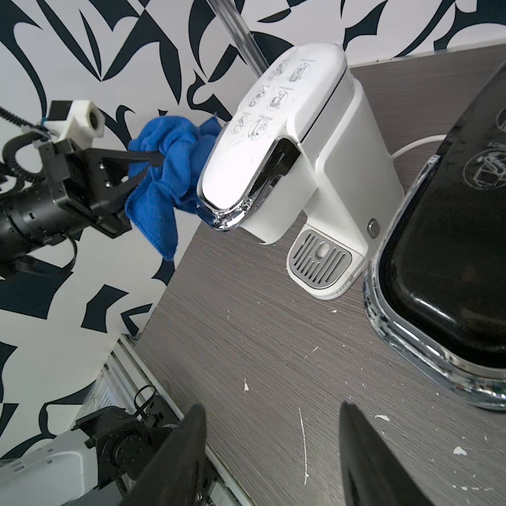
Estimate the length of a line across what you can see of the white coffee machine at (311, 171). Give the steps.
Actual size ≈ 17.1 cm
Endpoints: (264, 242), (364, 95)
Size in the image = √((364 − 264)² + (242 − 95)²) = 178 px
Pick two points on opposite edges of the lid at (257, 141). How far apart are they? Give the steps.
Actual size ≈ 17.7 cm
Endpoints: (214, 206), (323, 43)
Size in the image = √((323 − 214)² + (206 − 43)²) = 196 px
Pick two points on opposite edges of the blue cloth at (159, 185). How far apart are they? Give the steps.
Actual size ≈ 12.7 cm
Endpoints: (144, 234), (181, 117)
Size in the image = √((181 − 144)² + (234 − 117)²) = 123 px
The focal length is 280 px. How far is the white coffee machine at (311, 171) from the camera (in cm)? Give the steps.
Distance from the camera = focal length × actual size ÷ size in the image = 280 × 17.1 ÷ 178 = 26.9 cm
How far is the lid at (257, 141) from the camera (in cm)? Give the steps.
Distance from the camera = focal length × actual size ÷ size in the image = 280 × 17.7 ÷ 196 = 25.3 cm
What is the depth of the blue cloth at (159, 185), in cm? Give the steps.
Distance from the camera = focal length × actual size ÷ size in the image = 280 × 12.7 ÷ 123 = 28.9 cm
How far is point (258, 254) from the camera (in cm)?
54.4
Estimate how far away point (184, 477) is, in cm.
7.0
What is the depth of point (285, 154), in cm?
25.2
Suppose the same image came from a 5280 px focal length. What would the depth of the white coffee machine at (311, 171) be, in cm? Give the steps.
Distance from the camera = focal length × actual size ÷ size in the image = 5280 × 17.1 ÷ 178 = 507.2 cm
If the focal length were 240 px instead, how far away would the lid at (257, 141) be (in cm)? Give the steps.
Distance from the camera = focal length × actual size ÷ size in the image = 240 × 17.7 ÷ 196 = 21.7 cm
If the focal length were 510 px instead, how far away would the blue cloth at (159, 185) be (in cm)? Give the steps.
Distance from the camera = focal length × actual size ÷ size in the image = 510 × 12.7 ÷ 123 = 52.7 cm
